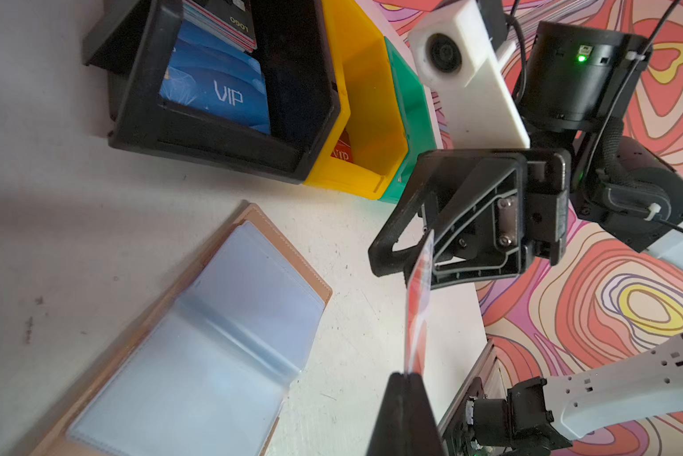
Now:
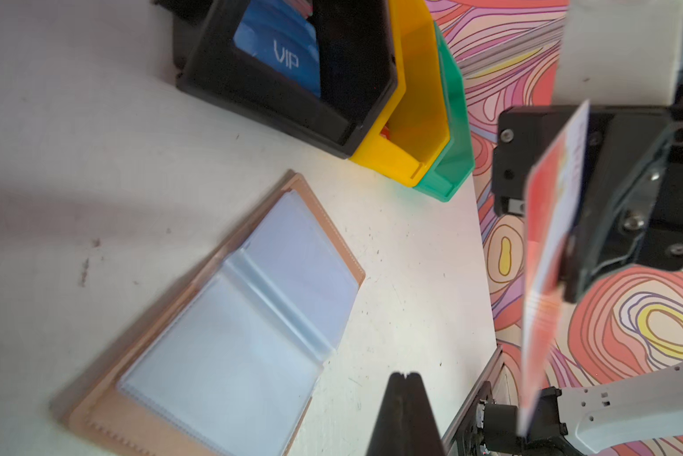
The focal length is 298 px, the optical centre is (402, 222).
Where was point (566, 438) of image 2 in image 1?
[552, 424]
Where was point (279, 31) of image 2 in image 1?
[219, 71]
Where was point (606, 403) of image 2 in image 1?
[589, 389]
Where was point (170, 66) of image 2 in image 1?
[107, 120]
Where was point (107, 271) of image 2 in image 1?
[52, 326]
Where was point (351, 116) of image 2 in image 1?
[297, 144]
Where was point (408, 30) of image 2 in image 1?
[359, 49]
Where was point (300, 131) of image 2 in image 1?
[246, 166]
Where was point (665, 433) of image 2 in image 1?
[638, 411]
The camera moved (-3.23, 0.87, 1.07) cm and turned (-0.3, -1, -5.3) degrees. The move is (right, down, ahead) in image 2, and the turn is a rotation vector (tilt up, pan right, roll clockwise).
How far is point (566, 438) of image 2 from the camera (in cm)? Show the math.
In image 1: (552, 424)
Lens distortion: small, but non-square pixels can throw off triangulation
Depth ≈ 38.5 cm
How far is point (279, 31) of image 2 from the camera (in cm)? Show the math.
In image 1: (219, 71)
Lens distortion: small, but non-square pixels can throw off triangulation
Depth ≈ 19.9 cm
